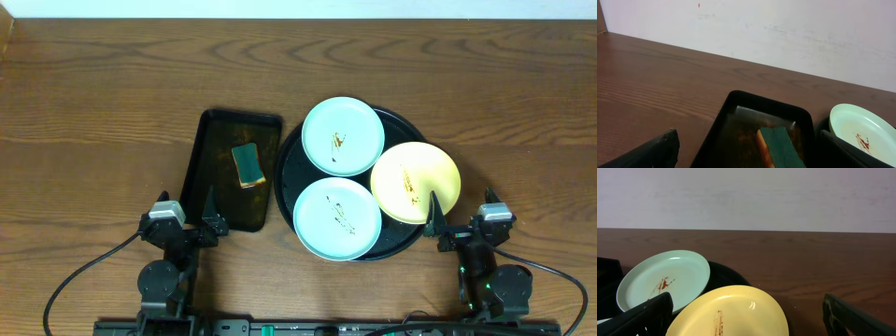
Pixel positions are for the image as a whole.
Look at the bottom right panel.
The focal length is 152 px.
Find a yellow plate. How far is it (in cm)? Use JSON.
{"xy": [736, 312], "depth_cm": 26.8}
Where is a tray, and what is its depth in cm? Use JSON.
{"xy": [725, 273], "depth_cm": 37.4}
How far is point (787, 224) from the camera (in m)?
0.59
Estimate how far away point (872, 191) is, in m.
0.51
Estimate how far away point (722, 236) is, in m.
0.58
